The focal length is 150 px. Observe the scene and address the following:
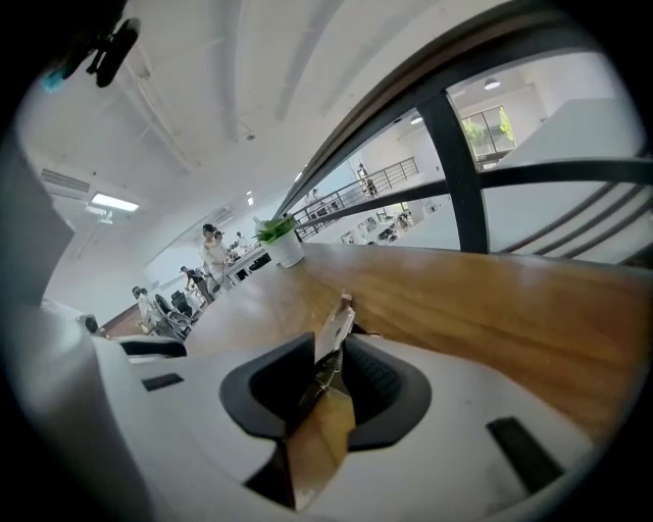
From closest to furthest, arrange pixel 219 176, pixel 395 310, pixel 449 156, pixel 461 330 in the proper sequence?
1. pixel 461 330
2. pixel 395 310
3. pixel 449 156
4. pixel 219 176

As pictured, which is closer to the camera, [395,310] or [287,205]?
[395,310]

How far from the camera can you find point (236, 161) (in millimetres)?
3267

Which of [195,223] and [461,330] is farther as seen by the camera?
[195,223]

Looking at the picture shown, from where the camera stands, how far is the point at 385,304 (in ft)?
0.531

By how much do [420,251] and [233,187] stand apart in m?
4.660

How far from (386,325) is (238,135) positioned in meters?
4.792

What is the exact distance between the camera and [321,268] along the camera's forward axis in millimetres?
352

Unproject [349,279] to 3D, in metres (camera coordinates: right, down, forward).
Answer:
(0.037, 0.035, 0.246)

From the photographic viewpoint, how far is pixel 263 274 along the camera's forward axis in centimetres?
60.2

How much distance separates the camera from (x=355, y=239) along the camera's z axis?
5062mm

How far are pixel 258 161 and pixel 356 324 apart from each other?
469.3cm

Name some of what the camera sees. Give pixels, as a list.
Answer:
- metal clip (334, 345)

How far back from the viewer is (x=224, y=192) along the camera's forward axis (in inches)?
137.37

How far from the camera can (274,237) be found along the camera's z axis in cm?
44.8

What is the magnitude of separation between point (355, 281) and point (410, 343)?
0.131 meters

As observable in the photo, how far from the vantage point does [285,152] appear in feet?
12.249

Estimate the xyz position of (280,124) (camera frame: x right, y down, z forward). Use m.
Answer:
(-1.248, -3.580, 3.266)
